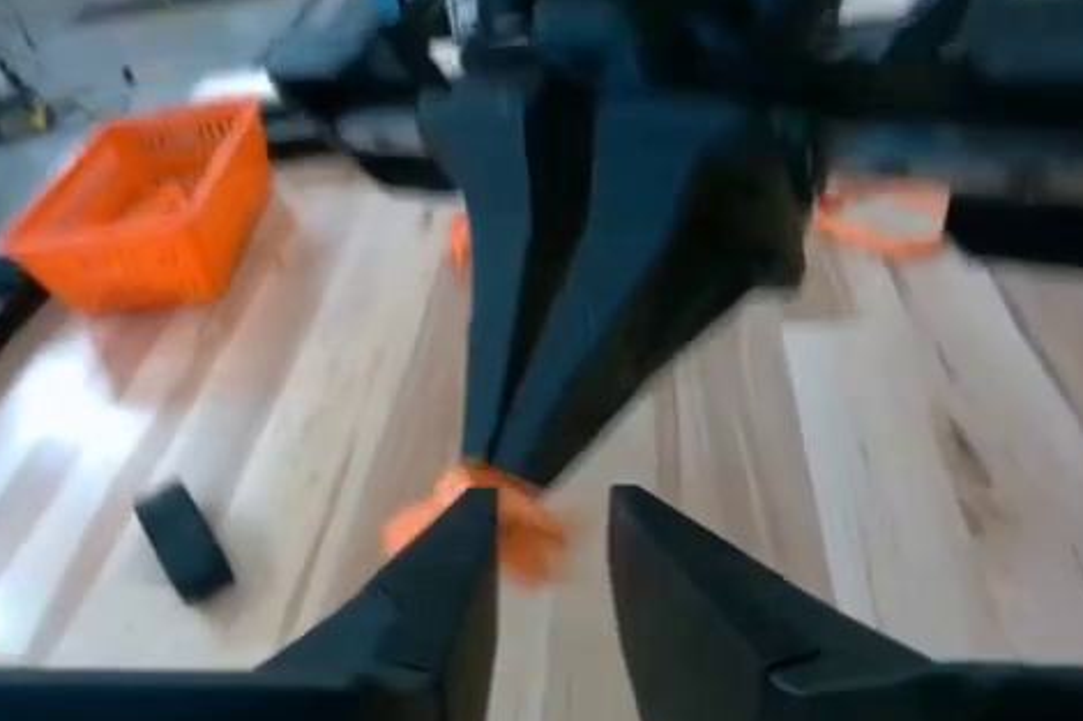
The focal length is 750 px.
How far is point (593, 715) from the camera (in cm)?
21.6
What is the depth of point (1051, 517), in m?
0.23
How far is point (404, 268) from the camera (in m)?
0.40
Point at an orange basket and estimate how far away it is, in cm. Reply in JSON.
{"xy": [132, 233], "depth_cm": 37.1}
